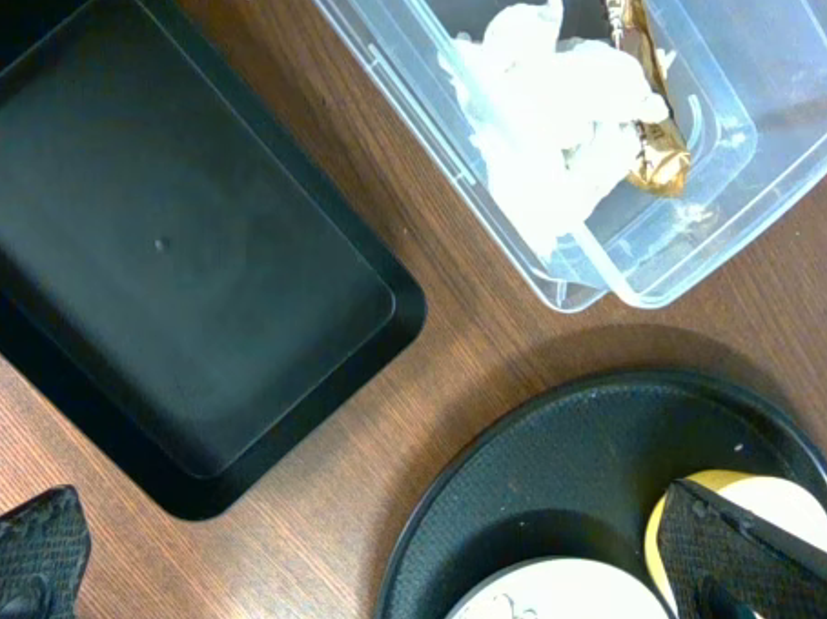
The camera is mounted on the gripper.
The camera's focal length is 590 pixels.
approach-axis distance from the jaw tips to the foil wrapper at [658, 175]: 29.6 cm
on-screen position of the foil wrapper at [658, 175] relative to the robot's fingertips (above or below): above
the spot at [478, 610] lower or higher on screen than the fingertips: lower
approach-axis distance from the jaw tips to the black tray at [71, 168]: 26.3 cm
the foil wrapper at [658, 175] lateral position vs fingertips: 17.4 cm to the right
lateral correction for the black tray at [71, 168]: left
